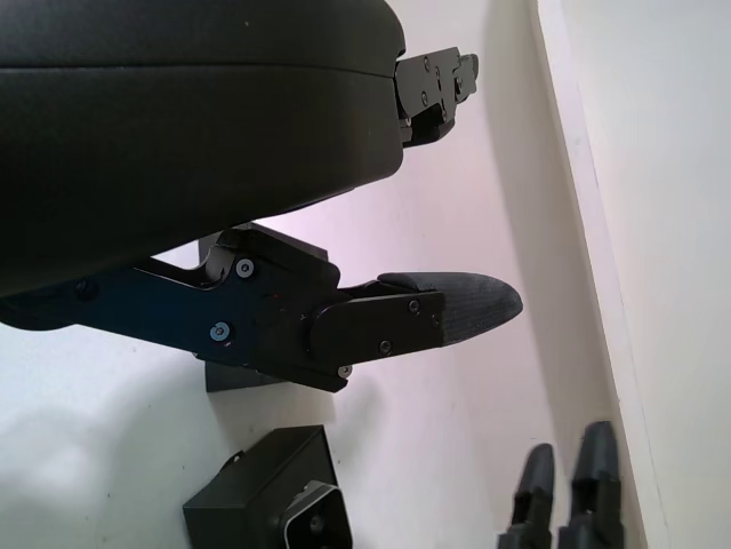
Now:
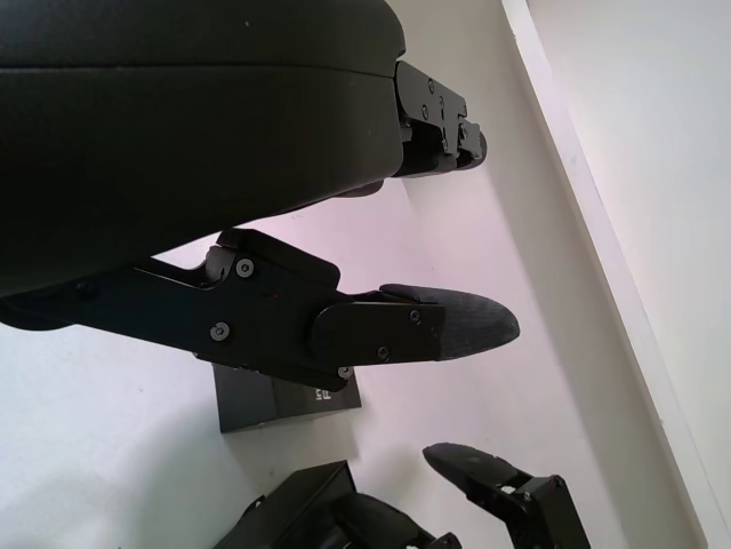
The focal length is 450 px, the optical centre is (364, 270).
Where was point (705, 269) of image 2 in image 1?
[685, 263]
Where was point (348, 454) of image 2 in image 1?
[325, 418]
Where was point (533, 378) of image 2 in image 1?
[507, 349]
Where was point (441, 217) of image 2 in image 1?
[437, 183]
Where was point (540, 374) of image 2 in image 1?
[514, 346]
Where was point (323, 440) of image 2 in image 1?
[302, 400]
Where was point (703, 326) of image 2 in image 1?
[673, 317]
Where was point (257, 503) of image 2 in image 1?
[236, 458]
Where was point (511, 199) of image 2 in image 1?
[509, 172]
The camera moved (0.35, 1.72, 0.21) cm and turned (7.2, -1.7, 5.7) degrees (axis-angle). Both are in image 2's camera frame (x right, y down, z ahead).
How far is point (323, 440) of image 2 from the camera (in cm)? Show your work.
In image 1: (302, 400)
Lens distortion: small
With the camera's turn undone = (302, 400) rotated by (-7.2, 1.7, -5.7) degrees = (330, 468)
Disparity in y = 468 - 440 = 28 px
Pixels from centre = 468 - 270 = 198 px
Depth = (focal length · move down - pixels from centre · move ahead) / disparity = (450 · 1.72 - 198 · 0.21) / 28 = (774 - 41.58) / 28 = 732.42 / 28 = 26.2 cm
